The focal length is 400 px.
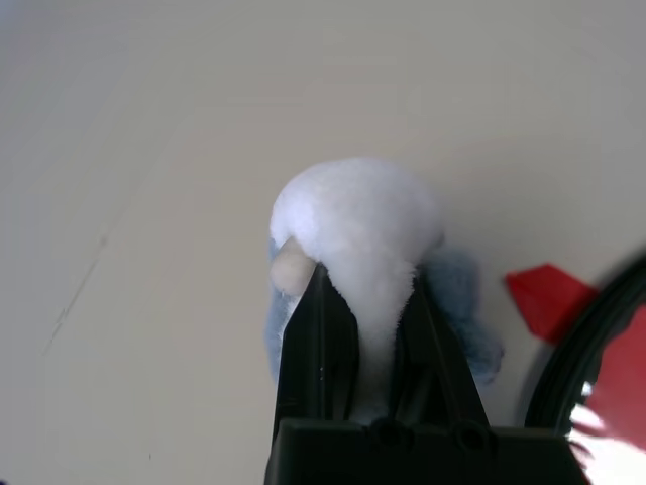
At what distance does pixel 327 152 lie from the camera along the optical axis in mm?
225

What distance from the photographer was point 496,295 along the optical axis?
168mm

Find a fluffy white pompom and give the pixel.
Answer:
(358, 232)

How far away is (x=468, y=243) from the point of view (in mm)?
181

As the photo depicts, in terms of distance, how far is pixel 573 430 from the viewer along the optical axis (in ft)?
0.48

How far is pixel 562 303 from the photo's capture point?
15.6cm
